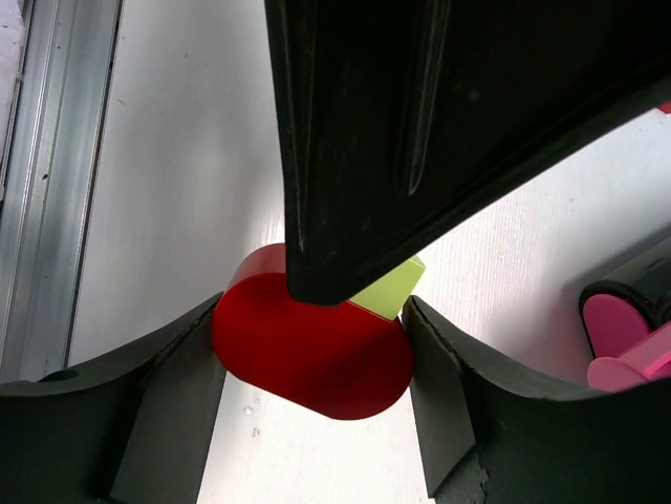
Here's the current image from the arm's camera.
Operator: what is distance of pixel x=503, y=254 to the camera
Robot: Roughly 31.3 cm
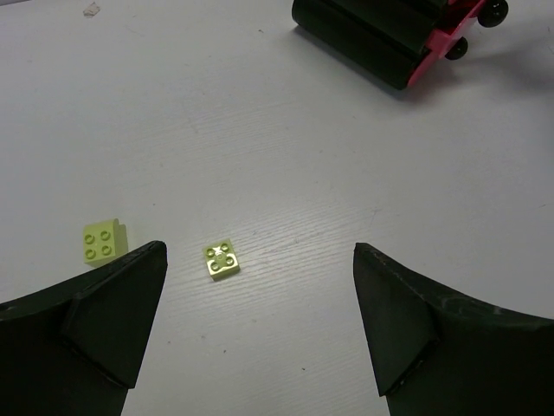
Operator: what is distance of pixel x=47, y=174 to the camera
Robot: Roughly 41.7 cm
